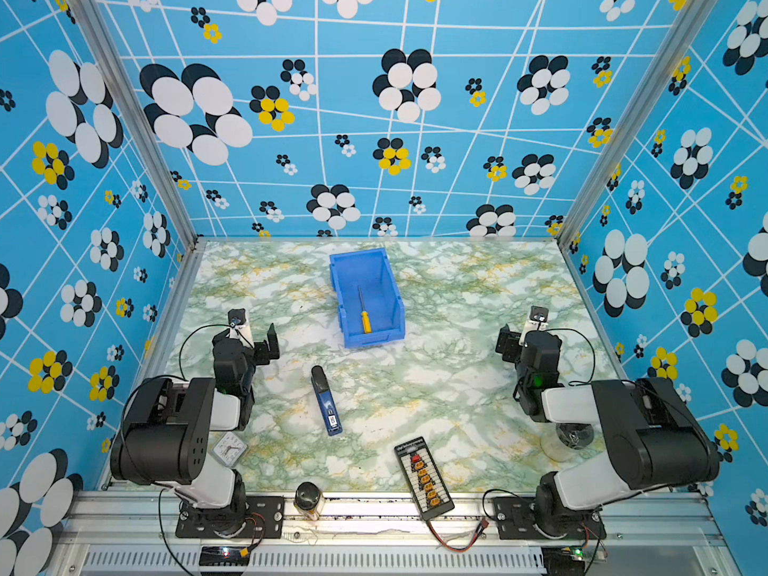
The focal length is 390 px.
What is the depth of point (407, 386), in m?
0.924
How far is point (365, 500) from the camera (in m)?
0.785
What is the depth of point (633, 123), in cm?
92.4
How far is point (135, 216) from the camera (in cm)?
98.2
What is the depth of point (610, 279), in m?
1.047
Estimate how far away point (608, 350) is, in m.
1.029
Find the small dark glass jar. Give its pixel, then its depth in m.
(308, 497), 0.678 m
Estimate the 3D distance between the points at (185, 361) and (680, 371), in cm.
112.2
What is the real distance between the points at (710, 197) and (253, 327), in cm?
103.5
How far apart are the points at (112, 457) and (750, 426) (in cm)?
100.7
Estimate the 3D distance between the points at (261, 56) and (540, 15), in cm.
58.8
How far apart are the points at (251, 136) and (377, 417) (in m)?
0.757
